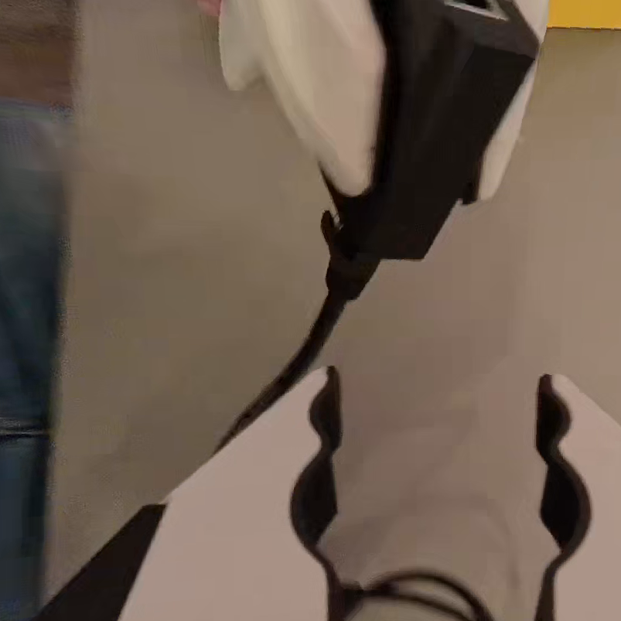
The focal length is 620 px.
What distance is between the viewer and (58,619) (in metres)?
0.076

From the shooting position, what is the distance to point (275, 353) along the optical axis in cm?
36.7

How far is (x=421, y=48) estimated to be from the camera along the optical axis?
0.119 metres

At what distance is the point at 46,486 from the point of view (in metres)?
0.389

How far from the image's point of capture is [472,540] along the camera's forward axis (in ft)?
0.985

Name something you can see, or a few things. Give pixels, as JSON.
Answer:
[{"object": "black cable", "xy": [321, 332]}]

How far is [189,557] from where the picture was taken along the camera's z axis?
83 mm

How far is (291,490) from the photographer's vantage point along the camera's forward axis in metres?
0.093

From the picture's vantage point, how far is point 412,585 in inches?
11.65
